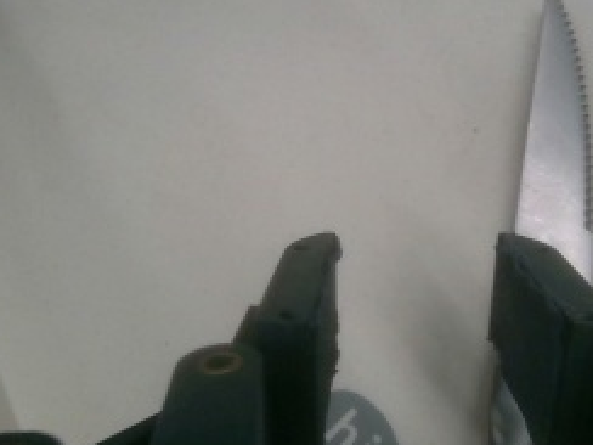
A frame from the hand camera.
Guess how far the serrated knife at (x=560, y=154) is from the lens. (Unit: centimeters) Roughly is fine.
The camera is 14 cm from the serrated knife at (x=560, y=154).
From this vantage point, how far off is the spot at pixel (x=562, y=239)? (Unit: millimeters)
129 mm, roughly.
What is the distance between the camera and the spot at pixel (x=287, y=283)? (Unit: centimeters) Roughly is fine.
Roughly 9 cm.
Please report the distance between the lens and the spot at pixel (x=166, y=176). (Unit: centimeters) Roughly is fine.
Somewhere near 17 cm.
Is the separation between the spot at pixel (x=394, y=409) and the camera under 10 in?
Yes.
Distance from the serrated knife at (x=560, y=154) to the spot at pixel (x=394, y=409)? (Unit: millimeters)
The distance is about 81 mm.
